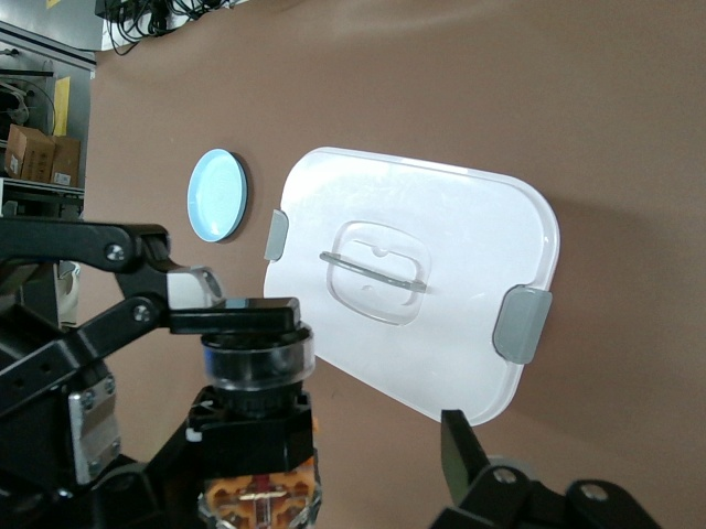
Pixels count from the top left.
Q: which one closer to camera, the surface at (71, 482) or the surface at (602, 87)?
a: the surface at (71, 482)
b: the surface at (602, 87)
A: a
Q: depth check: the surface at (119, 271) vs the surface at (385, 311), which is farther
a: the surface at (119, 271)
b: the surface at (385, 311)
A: b
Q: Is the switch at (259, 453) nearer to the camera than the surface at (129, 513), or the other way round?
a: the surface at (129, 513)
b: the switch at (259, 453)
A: a
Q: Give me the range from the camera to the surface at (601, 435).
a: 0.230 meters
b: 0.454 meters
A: b
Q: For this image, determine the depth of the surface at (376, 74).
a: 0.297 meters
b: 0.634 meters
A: b
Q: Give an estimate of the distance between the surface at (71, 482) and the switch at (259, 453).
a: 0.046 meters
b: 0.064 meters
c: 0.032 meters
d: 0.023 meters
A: b
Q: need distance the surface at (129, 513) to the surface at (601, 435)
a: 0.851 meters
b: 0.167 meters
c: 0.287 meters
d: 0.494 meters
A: d
